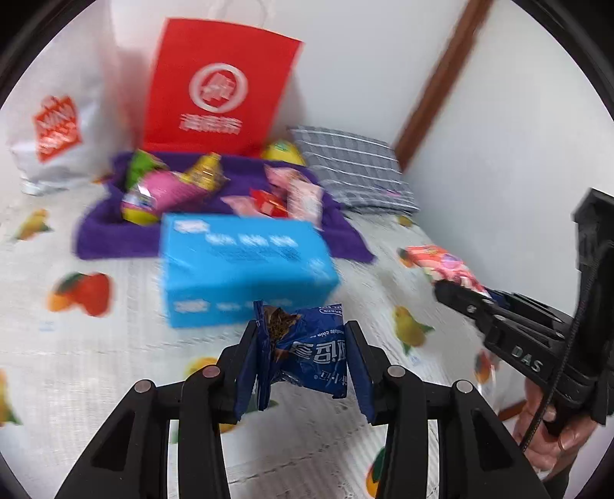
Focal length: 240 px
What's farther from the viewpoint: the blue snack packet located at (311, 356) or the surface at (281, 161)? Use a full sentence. Of the blue snack packet located at (311, 356) and the surface at (281, 161), the one sitting further away is the surface at (281, 161).
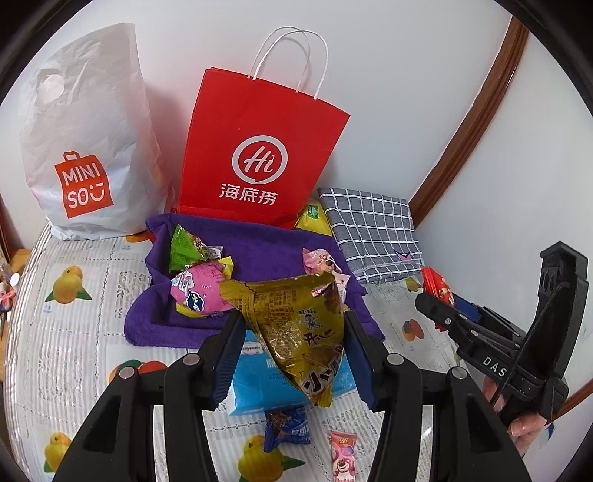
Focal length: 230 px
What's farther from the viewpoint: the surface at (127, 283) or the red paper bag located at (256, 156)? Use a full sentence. Of the surface at (127, 283) and the red paper bag located at (256, 156), the one sitting further away is the red paper bag located at (256, 156).
